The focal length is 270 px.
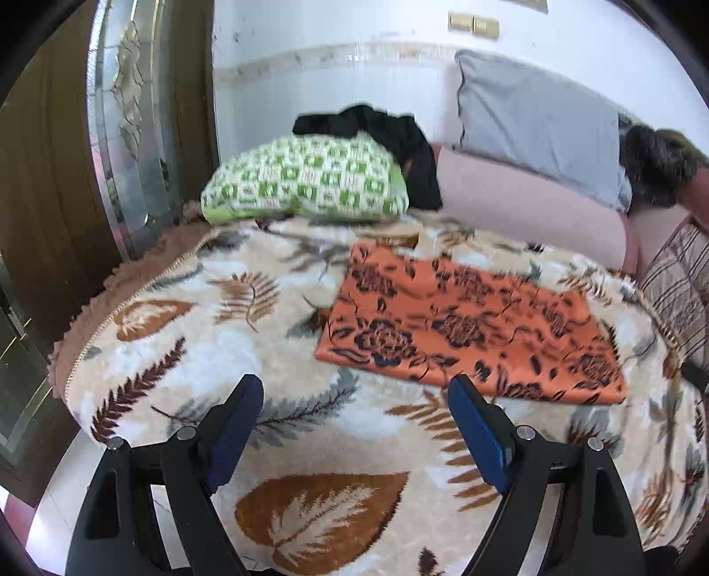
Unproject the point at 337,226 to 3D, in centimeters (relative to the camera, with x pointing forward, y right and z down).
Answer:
(59.8, -3.6, -17.5)

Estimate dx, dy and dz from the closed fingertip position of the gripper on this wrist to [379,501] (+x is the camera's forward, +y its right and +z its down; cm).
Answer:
(7.4, 2.4, 15.0)

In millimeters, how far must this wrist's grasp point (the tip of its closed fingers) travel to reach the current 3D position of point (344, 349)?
207

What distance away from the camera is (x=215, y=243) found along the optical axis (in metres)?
0.572

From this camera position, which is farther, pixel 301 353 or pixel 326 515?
pixel 301 353

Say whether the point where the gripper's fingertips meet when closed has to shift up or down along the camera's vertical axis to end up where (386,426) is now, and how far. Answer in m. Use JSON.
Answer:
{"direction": "down", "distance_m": 0.096}

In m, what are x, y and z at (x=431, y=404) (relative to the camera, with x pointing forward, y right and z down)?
(0.290, 0.089, 0.116)

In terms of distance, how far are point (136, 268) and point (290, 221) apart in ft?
1.258

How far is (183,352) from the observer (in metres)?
0.321

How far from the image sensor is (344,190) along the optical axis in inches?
22.14

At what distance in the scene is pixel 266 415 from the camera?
10.50 inches

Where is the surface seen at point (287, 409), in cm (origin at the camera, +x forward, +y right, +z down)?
(27.5, -7.3, 11.5)

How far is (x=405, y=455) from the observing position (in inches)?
9.53

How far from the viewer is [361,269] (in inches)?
18.08

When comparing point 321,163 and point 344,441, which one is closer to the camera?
point 344,441

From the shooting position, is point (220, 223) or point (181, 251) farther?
point (220, 223)

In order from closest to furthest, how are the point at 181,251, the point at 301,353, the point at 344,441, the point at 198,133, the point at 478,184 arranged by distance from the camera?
1. the point at 344,441
2. the point at 301,353
3. the point at 181,251
4. the point at 478,184
5. the point at 198,133

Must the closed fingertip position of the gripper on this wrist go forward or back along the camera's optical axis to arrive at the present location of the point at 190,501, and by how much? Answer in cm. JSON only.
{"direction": "back", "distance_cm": 8.6}

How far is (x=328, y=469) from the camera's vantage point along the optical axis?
22.8cm

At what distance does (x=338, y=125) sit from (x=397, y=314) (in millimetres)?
534

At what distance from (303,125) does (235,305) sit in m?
0.513

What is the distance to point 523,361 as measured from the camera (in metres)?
0.287

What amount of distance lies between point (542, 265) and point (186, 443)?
715mm

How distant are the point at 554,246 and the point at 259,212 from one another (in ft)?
2.543

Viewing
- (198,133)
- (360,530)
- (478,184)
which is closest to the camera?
(360,530)

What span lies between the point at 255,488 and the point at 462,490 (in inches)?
8.04

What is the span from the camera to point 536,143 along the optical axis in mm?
561
